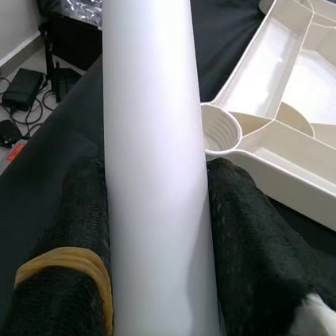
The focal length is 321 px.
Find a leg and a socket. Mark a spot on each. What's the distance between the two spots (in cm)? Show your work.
Leg: at (153, 156), depth ~ 8.0 cm
Socket: at (221, 128), depth ~ 24.9 cm
Difference in the image plane ~ 7.1 cm
Depth difference = 24.9 - 8.0 = 16.9 cm
Straight-line distance = sqrt(difference in the image plane**2 + depth difference**2) = sqrt(7.1**2 + 16.9**2) = 18.3 cm
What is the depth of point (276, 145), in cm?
28.2
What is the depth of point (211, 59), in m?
0.38
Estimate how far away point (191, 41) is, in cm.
9.7
